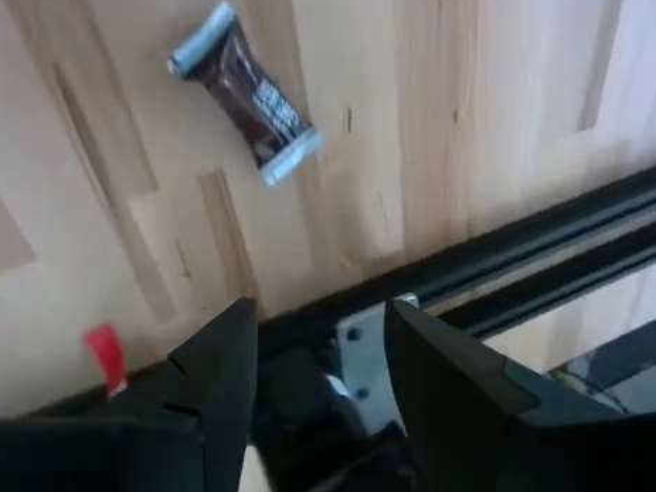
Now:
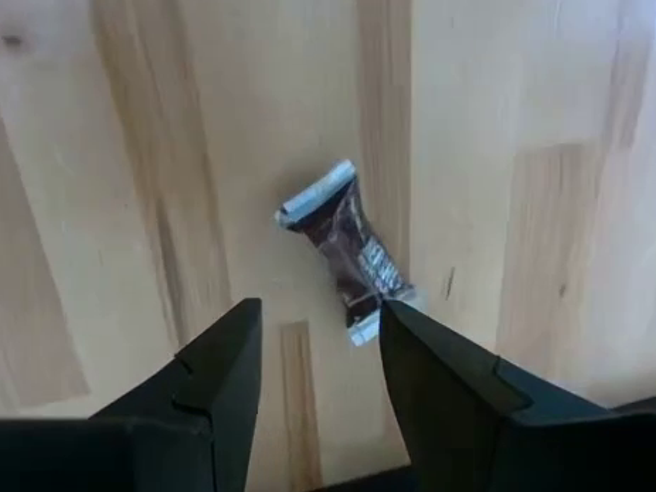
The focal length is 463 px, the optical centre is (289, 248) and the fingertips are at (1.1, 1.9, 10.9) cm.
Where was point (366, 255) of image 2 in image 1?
[260, 97]
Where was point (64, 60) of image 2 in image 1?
out of view
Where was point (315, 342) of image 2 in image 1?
[233, 188]
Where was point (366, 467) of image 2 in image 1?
[302, 298]
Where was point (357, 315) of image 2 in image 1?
[265, 157]
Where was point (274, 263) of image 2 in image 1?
[179, 115]
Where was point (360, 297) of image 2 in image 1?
[264, 139]
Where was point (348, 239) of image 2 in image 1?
[239, 82]
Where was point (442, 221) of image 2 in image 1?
[331, 57]
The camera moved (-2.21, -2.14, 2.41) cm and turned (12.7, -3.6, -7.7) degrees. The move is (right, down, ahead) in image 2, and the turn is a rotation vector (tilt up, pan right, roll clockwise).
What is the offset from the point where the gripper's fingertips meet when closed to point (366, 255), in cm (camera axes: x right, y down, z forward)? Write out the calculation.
Same point in image 1: (260, 97)
Lens distortion: small
Without the rotation = (260, 97) rotated by (-12.7, 3.6, 7.7) degrees = (303, 204)
Parallax in x = 303 - 366 = -63 px
Pixels from centre = 303 - 289 = 14 px
Depth = (focal length × move right - pixels from centre × move ahead) / parallax = (463 × (-2.21) - 14 × 2.41) / (-63) = (-1023.23 - 33.74) / (-63) = -1056.97 / (-63) = 16.8 cm
Right of the camera = (x - centre x) × depth / focal length = (366 - 289) × 16.8 / 463 = 2.8 cm
Down from the camera = (y - centre y) × depth / focal length = (255 - 248) × 16.8 / 463 = 0.3 cm
From the fingertips = (right, down, depth) - fingertips = (2.8, 0.3, 16.8) - (1.1, 1.9, 10.9) = (1.7, -1.6, 5.9) cm
If I closed now, would that point be between the fingertips? no
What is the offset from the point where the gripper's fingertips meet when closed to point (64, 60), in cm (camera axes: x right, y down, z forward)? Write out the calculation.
Same point in image 1: out of view, so can't triangulate
Estimated depth ≈ 13.5 cm
Right of the camera = (x - centre x) × depth / focal length = (64 - 289) × 13.5 / 463 = -6.6 cm
Down from the camera = (y - centre y) × depth / focal length = (60 - 248) × 13.5 / 463 = -5.5 cm
From the fingertips = (right, down, depth) - fingertips = (-6.6, -5.5, 13.5) - (1.1, 1.9, 10.9) = (-7.7, -7.4, 2.6) cm
If I closed now, would that point be between the fingertips? no
